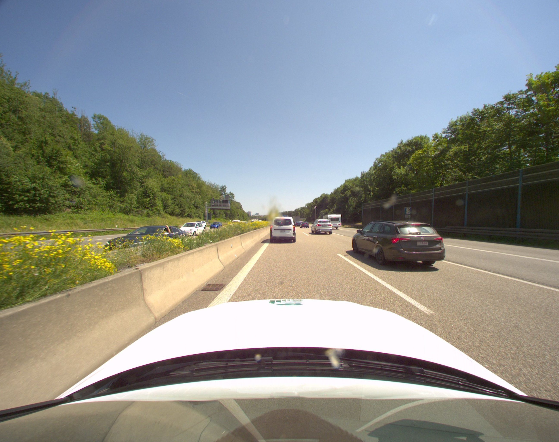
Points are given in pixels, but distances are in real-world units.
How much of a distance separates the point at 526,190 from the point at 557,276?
1226cm

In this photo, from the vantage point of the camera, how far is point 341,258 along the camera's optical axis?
27.0 ft

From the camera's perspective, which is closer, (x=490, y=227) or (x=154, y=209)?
(x=490, y=227)

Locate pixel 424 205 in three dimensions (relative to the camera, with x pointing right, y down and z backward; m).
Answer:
(15.77, -1.62, -23.35)

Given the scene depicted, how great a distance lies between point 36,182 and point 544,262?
4069 cm

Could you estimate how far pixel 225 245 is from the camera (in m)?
7.49

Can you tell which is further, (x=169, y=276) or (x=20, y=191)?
(x=20, y=191)

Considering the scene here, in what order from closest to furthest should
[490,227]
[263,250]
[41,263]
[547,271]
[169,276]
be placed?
[41,263] < [169,276] < [547,271] < [263,250] < [490,227]

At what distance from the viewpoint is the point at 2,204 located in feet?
70.4

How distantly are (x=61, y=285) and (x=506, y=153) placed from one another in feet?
97.5

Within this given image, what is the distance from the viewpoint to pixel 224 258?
279 inches

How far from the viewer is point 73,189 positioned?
1200 inches

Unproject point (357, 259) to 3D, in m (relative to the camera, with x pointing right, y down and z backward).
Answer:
(2.83, 1.50, -7.97)

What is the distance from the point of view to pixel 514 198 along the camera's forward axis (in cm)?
1420

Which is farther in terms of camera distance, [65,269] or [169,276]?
[169,276]

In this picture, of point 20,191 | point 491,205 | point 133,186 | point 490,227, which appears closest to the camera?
point 490,227

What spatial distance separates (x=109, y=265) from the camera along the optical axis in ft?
8.83

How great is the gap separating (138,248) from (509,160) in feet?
83.7

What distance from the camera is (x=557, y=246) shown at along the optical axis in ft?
35.0

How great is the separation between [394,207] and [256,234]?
23.0 meters

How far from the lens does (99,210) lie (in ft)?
118

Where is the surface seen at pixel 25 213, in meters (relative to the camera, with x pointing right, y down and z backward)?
(-29.36, -0.65, -23.77)

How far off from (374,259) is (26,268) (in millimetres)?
8447
